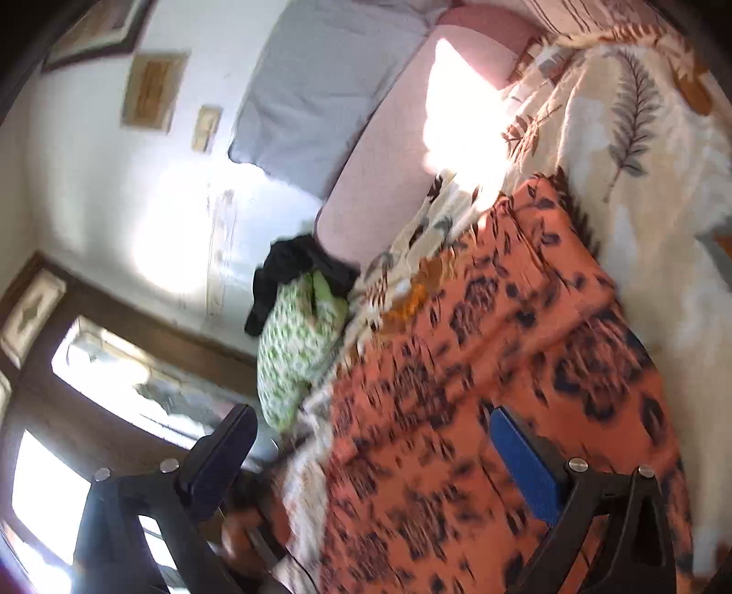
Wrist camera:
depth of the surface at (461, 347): 26cm.
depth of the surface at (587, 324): 15cm.
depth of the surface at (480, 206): 34cm.
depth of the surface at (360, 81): 45cm.
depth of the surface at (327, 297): 69cm.
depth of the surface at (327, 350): 70cm.
